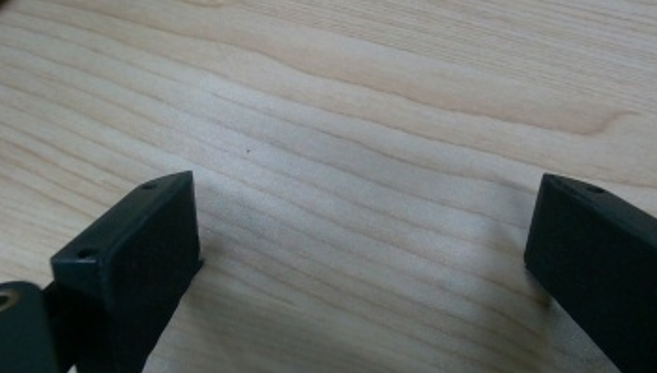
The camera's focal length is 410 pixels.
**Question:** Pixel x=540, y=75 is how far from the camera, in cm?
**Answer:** 12.7

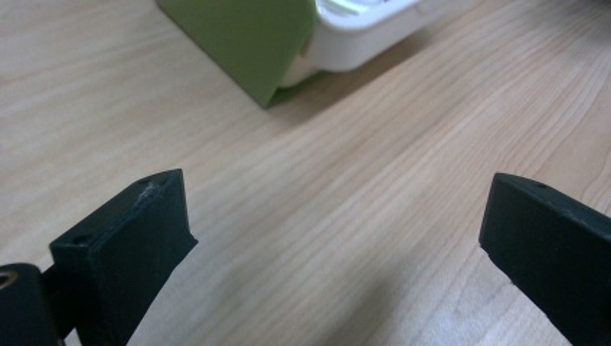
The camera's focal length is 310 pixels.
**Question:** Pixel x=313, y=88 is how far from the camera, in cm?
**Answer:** 17.5

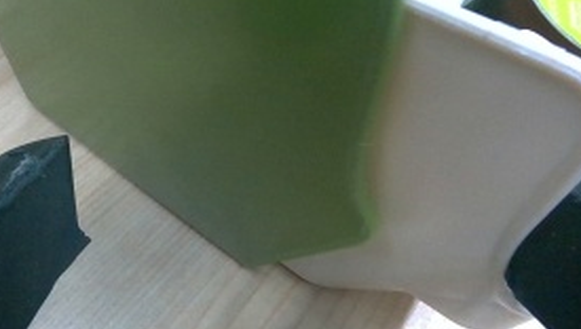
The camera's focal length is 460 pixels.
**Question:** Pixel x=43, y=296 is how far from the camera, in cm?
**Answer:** 8.1

